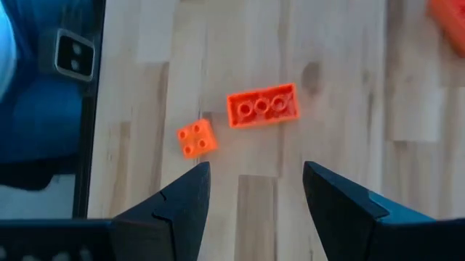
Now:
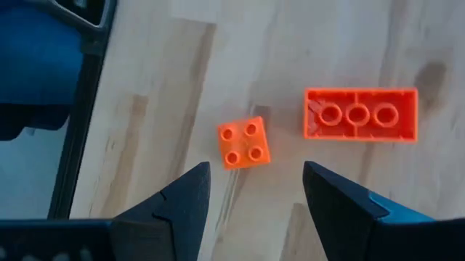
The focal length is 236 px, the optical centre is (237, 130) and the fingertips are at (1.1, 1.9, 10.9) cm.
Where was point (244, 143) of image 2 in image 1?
[194, 139]
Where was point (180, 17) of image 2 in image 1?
[143, 61]
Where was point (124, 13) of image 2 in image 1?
[106, 65]
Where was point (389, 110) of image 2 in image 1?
[280, 99]
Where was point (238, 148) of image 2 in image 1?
[190, 143]
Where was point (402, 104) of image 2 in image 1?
[287, 94]
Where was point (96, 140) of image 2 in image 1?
[99, 156]
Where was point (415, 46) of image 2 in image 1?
[297, 56]
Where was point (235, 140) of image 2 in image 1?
[188, 138]
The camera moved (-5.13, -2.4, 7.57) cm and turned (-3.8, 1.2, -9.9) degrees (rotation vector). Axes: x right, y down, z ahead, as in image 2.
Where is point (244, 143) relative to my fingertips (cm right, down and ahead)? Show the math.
Same point in image 1: (194, 139)
Lens distortion: small
Without the rotation = (194, 139) rotated by (3.8, -1.2, 9.9) degrees = (189, 115)
Shift in x = 189 − 244 = -55 px
Pixels from centre = 189 − 237 = -48 px
Depth = (focal length × move right − pixels from centre × move ahead) / shift = (236 × (-5.13) − (-48) × 7.57) / (-55) = (-1210.68 − (-363.36)) / (-55) = -847.32 / (-55) = 15.4 cm
Right of the camera = (x − centre x) × depth / focal length = (244 − 237) × 15.4 / 236 = 0.5 cm
Down from the camera = (y − centre y) × depth / focal length = (143 − 130) × 15.4 / 236 = 0.8 cm
Offset = (right, down, depth) − fingertips = (0.5, 0.8, 15.4) − (1.1, 1.9, 10.9) = (-0.6, -1.1, 4.5) cm
Is that point where the fingertips would close? no
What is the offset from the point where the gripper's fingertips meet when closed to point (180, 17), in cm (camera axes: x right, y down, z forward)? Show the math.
Same point in image 1: (143, 61)
Lens distortion: small
Without the rotation = (143, 61) rotated by (3.8, -1.2, 9.9) degrees = (150, 27)
Shift in x = 150 − 180 = -30 px
Pixels from centre = 150 − 237 = -87 px
Depth = (focal length × move right − pixels from centre × move ahead) / shift = (236 × (-5.13) − (-87) × 7.57) / (-30) = (-1210.68 − (-658.59)) / (-30) = -552.09 / (-30) = 18.4 cm
Right of the camera = (x − centre x) × depth / focal length = (180 − 237) × 18.4 / 236 = -4.4 cm
Down from the camera = (y − centre y) × depth / focal length = (17 − 130) × 18.4 / 236 = -8.8 cm
Offset = (right, down, depth) − fingertips = (-4.4, -8.8, 18.4) − (1.1, 1.9, 10.9) = (-5.5, -10.7, 7.5) cm
Is that point where the fingertips would close? no
